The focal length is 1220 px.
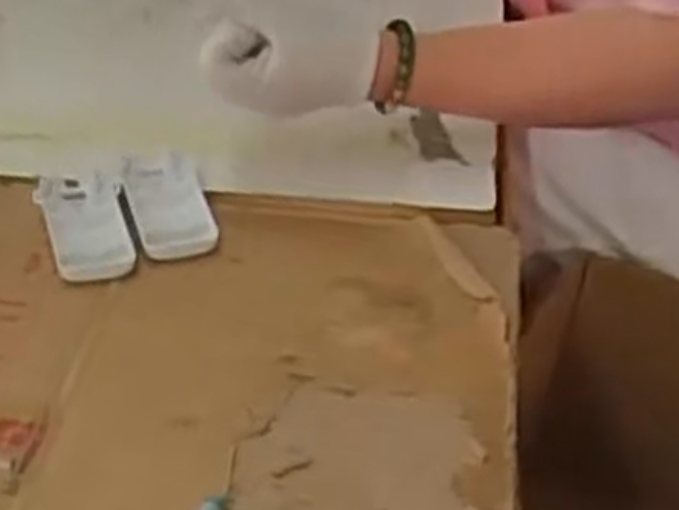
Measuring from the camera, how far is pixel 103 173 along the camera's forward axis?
749mm

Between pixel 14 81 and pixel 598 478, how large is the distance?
0.55m

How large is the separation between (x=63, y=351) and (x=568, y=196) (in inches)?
15.33

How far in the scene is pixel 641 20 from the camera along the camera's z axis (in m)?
0.72

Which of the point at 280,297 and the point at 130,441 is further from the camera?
the point at 280,297

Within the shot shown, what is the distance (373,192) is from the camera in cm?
75.1

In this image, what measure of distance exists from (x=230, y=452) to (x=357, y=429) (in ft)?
0.21

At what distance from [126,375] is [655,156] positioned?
1.341 feet

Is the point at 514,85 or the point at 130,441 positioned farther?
the point at 514,85

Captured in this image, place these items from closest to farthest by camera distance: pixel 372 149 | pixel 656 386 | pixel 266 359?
pixel 266 359 → pixel 372 149 → pixel 656 386

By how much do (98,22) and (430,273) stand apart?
15.08 inches

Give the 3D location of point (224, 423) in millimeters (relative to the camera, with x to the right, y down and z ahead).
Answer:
(-58, 84, 608)

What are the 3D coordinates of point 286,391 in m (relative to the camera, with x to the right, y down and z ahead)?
(-0.027, 0.069, 0.622)

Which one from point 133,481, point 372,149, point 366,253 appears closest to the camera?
point 133,481

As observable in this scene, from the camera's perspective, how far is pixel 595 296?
86.4 cm

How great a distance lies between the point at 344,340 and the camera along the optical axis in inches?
25.71

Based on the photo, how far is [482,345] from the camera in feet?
2.15

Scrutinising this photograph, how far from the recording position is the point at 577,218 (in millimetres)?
872

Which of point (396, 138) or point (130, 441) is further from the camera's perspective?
point (396, 138)

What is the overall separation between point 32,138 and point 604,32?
36.3 centimetres

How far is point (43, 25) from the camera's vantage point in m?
0.91

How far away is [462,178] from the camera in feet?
2.46

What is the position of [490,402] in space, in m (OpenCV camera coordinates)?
(0.075, 0.073, 0.621)
